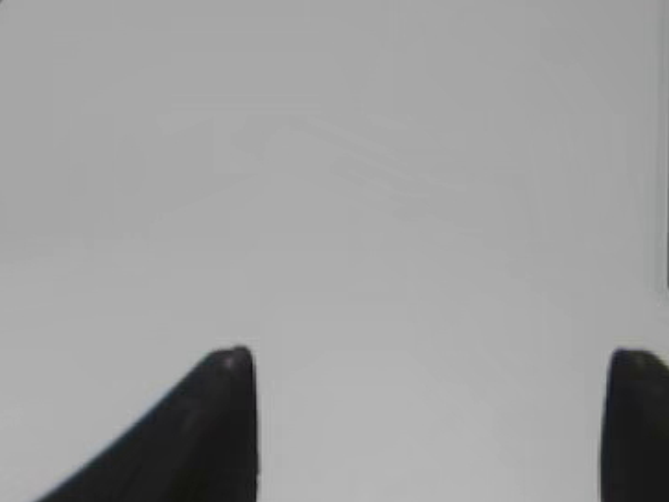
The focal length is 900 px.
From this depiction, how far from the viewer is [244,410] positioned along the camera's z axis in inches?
4.45

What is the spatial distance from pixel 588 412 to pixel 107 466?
29.9cm

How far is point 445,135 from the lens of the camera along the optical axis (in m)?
0.457

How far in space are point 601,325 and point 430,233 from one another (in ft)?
0.292

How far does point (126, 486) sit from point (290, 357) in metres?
0.305

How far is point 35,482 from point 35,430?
22 millimetres

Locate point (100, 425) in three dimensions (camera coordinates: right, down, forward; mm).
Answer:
(-94, 69, 384)

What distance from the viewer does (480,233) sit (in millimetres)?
418

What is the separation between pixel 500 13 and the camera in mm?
508

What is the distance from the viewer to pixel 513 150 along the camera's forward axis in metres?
0.446

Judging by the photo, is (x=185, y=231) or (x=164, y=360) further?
(x=185, y=231)

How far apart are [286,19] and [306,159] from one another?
0.370ft

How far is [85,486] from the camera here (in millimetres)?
88

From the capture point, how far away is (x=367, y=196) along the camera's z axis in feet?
1.440

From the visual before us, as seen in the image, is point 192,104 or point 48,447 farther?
point 192,104

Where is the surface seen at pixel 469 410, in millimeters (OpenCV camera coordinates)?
(54, 64, 367)

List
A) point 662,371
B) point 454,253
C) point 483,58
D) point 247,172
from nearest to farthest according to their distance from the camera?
1. point 662,371
2. point 454,253
3. point 247,172
4. point 483,58

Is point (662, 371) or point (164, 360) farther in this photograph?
point (164, 360)

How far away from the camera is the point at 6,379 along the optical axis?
1.319 feet

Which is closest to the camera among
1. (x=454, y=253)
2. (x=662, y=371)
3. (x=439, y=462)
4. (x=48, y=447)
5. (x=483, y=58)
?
(x=662, y=371)

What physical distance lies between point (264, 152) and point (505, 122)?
0.125 metres

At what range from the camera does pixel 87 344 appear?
407 millimetres

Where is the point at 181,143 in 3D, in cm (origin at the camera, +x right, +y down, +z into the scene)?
(-7.9, -5.6, 47.3)
